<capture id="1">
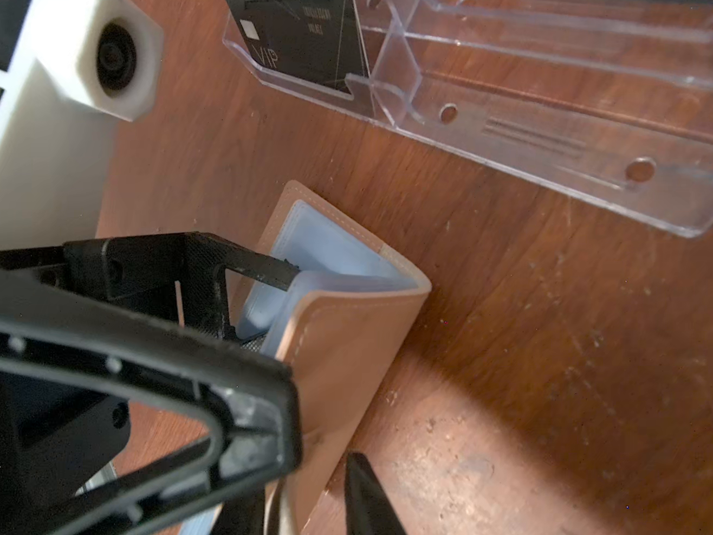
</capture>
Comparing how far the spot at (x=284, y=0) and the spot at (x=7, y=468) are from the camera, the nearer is the spot at (x=7, y=468).
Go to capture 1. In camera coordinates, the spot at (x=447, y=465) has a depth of 13.6 cm.
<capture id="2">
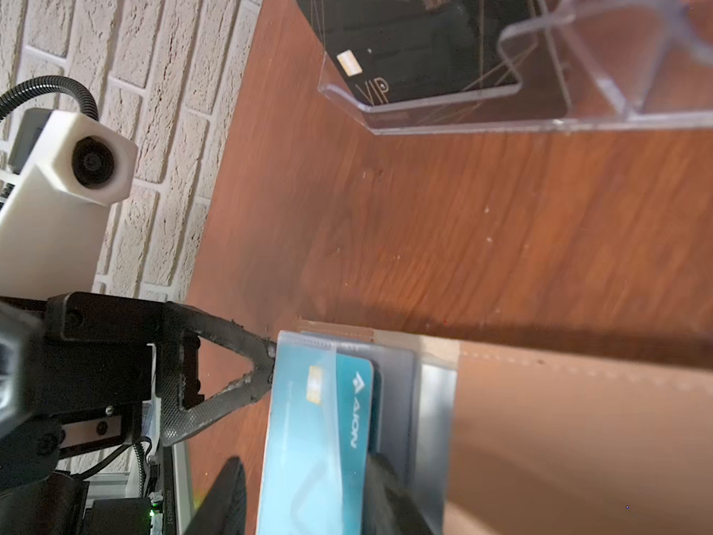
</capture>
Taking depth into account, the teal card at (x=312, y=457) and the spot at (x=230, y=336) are 7.0 cm apart.
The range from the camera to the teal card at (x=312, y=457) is 11.3 cm.
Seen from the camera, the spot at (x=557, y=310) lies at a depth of 8.7 cm.
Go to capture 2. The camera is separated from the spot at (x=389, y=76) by 12.6 cm.
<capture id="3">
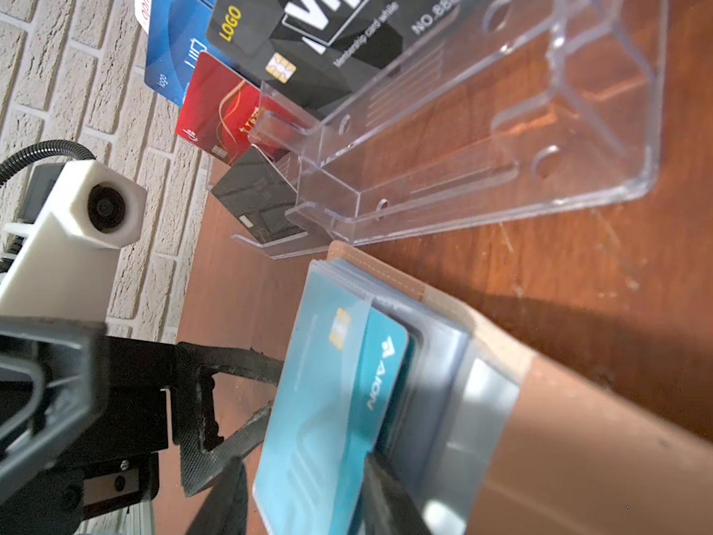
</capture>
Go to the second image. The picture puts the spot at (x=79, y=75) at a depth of 42.2 cm.
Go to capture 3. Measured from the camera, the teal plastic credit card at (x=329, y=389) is 11.6 cm away.
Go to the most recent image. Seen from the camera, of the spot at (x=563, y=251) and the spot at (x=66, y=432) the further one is the spot at (x=563, y=251).
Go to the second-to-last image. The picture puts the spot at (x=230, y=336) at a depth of 16.1 cm.
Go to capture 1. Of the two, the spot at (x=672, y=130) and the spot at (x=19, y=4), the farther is the spot at (x=672, y=130).
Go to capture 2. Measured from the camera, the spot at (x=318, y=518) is 10.6 cm away.
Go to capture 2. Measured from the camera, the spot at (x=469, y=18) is 9.0 cm away.
